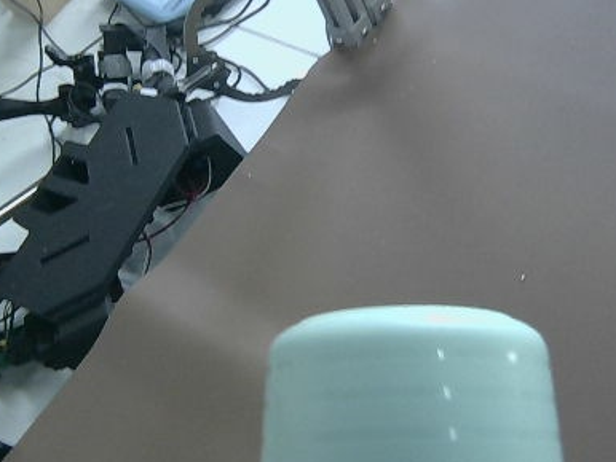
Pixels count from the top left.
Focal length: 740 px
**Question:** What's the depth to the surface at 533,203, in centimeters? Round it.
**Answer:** Roughly 54 centimeters.

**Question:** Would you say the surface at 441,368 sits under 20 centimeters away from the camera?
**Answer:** Yep.

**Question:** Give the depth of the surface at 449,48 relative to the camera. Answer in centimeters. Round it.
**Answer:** Roughly 62 centimeters.

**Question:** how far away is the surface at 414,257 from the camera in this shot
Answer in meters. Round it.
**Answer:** Roughly 0.56 meters.

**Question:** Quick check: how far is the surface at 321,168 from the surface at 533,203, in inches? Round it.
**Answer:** Roughly 7 inches.

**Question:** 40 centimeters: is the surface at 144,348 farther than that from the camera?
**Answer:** Yep.

